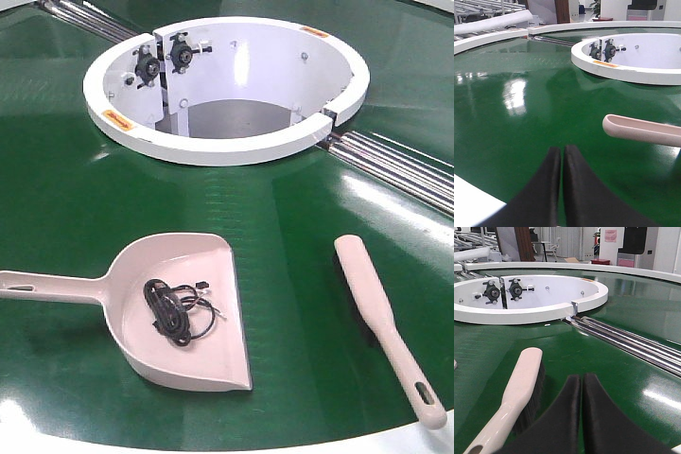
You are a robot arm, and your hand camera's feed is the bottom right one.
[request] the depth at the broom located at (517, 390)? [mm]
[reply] approximately 306mm
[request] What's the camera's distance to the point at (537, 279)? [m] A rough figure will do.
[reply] approximately 1.17m
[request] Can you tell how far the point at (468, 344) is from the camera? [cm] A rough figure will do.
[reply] approximately 56cm
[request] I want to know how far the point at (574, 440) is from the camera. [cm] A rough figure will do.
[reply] approximately 7cm
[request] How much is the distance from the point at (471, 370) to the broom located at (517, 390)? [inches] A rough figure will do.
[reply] approximately 7in
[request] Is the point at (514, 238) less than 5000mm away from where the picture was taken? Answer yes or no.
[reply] yes
